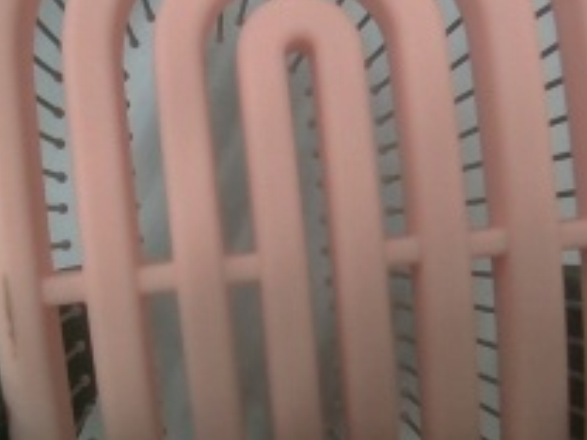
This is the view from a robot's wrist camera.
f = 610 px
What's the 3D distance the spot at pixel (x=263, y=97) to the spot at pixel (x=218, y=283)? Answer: 0.8in
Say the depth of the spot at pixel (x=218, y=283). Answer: 2.5in
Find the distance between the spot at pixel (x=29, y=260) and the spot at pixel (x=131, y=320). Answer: 0.5in
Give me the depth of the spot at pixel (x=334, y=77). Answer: 2.6in
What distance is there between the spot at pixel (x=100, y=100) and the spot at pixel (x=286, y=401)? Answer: 1.4in
